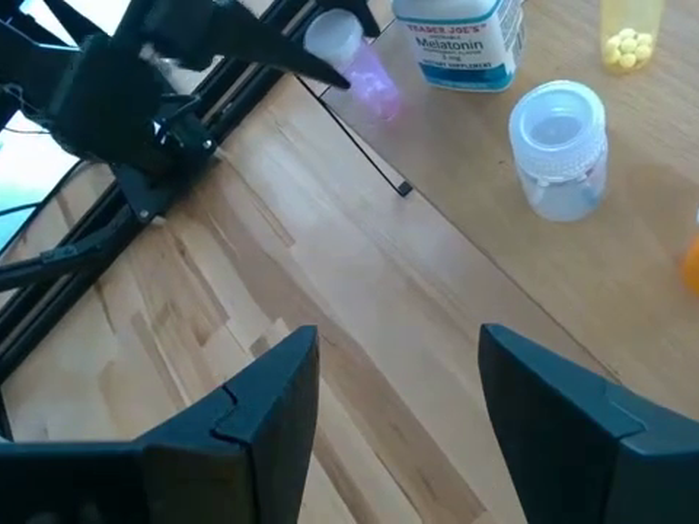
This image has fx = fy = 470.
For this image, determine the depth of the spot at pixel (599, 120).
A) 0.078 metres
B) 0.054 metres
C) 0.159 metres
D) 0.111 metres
C

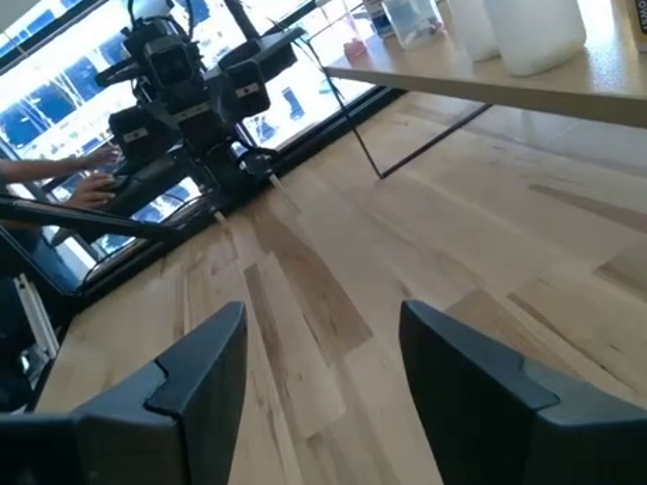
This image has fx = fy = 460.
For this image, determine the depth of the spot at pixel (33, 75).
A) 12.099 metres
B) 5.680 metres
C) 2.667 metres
C

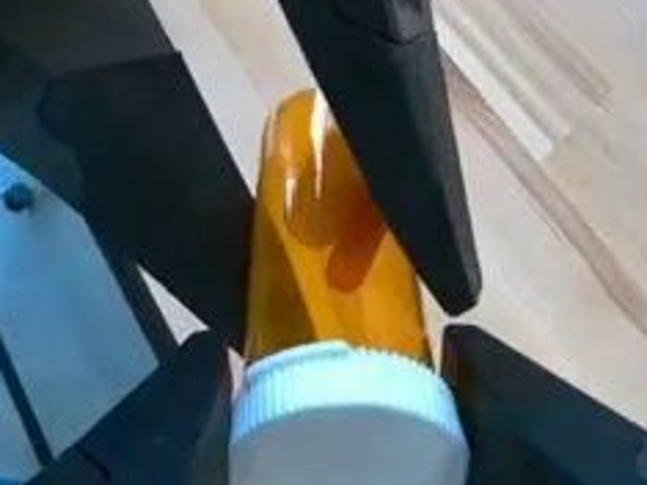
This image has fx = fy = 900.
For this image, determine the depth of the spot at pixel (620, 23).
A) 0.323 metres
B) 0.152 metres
A

